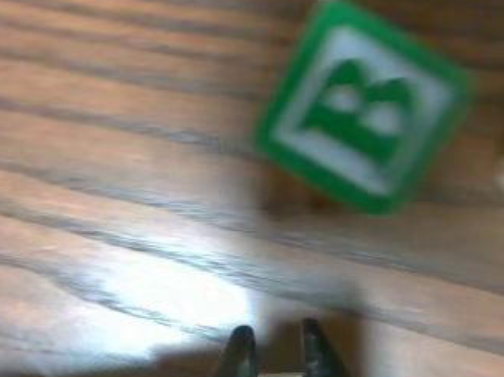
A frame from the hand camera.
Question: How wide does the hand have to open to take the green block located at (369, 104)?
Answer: Approximately 3.0 centimetres

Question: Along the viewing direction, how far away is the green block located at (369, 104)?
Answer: Approximately 8.9 centimetres

